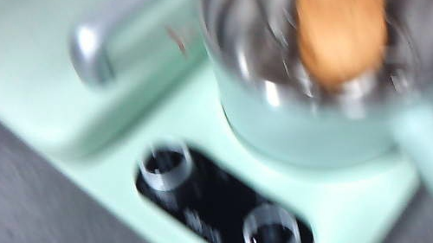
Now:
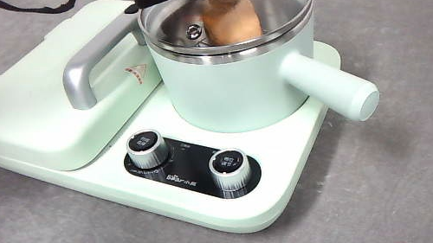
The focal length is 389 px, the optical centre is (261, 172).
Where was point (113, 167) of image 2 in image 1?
[119, 176]
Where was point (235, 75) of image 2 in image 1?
[318, 125]
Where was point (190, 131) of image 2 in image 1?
[232, 149]
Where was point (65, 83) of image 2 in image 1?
[69, 47]
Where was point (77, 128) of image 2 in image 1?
[78, 116]
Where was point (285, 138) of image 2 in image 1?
[360, 206]
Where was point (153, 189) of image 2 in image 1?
[164, 232]
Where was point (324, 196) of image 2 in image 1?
out of view
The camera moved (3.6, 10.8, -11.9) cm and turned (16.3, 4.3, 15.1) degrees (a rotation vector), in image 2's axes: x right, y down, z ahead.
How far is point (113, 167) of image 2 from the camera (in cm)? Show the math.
Same point in image 1: (119, 176)
Lens distortion: small
Without the rotation = (119, 176) rotated by (-16.3, -4.3, -15.1) degrees = (97, 336)
Parallax in y = 336 − 167 = 169 px
Pixels from centre = 336 − 172 = 164 px
Depth = (focal length × move down − pixels from centre × move ahead) ÷ parallax = (389 × 10.8 − 164 × (-11.9)) ÷ 169 = (4201.2 − (-1951.6)) ÷ 169 = 6152.8 ÷ 169 = 36.4 cm
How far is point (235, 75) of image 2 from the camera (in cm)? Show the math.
Same point in image 1: (318, 125)
Lens distortion: small
Without the rotation = (318, 125) rotated by (-16.3, -4.3, -15.1) degrees = (289, 226)
Parallax in y = 226 − 75 = 151 px
Pixels from centre = 226 − 172 = 54 px
Depth = (focal length × move down − pixels from centre × move ahead) ÷ parallax = (389 × 10.8 − 54 × (-11.9)) ÷ 151 = (4201.2 − (-642.6)) ÷ 151 = 4843.8 ÷ 151 = 32.1 cm
